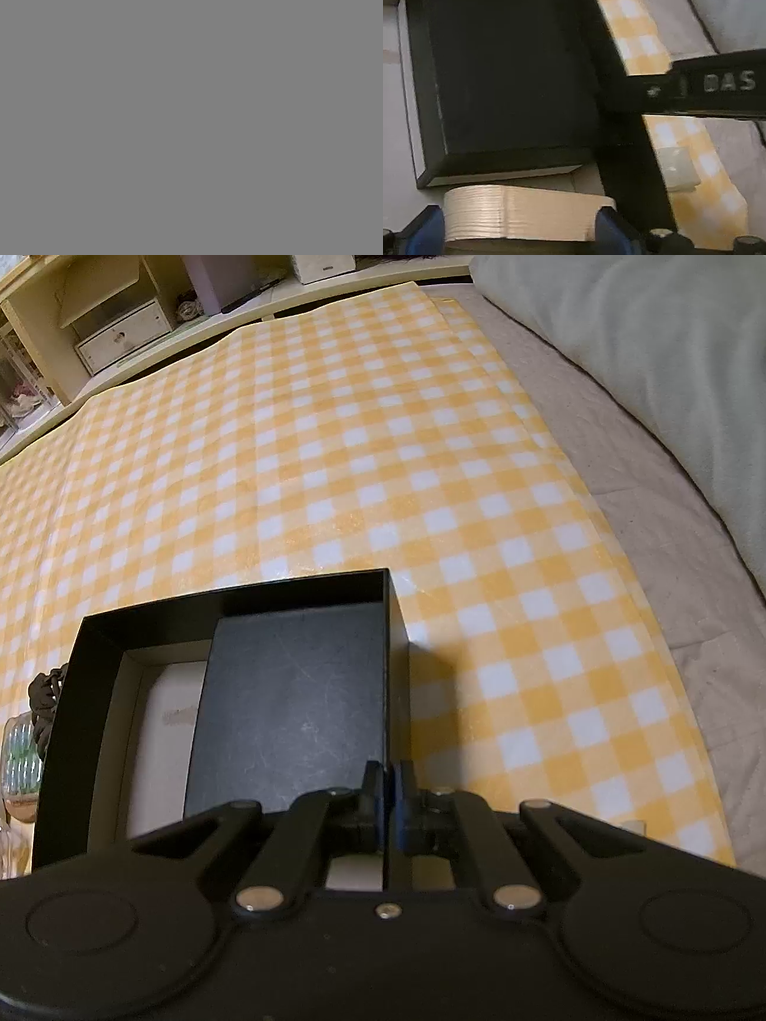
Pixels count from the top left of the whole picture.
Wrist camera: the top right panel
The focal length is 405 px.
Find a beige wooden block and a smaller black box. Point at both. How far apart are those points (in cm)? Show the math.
Beige wooden block: pixel (526, 213), depth ≈ 15.4 cm
Smaller black box: pixel (499, 61), depth ≈ 19.4 cm
Offset across the image ≈ 6.6 cm
Depth offset = 19.4 - 15.4 = 4.0 cm
Straight-line distance = sqrt(offset across the image^2 + depth offset^2) = sqrt(6.6^2 + 4.0^2) = 7.7 cm
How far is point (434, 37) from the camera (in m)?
0.18
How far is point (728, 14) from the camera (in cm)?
39.4
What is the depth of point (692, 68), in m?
0.14
